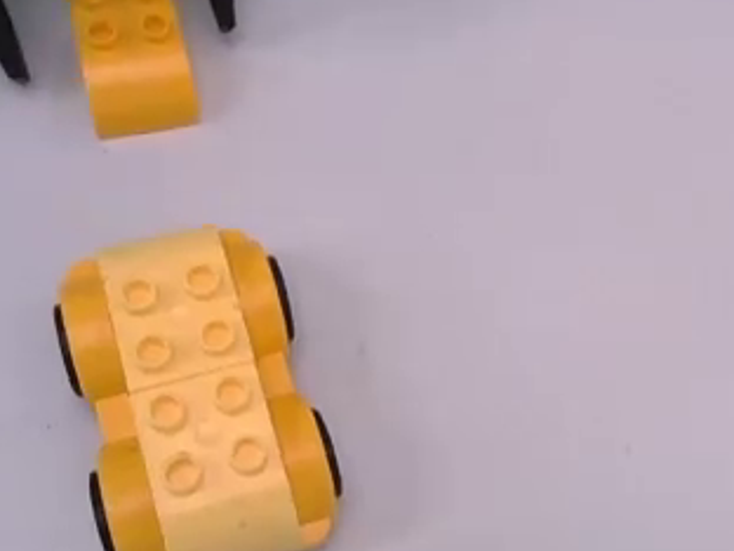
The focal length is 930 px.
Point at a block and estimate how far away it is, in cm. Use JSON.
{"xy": [135, 60], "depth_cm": 28.3}
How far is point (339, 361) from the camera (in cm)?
28.3
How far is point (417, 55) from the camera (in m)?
0.334
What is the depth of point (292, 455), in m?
0.238
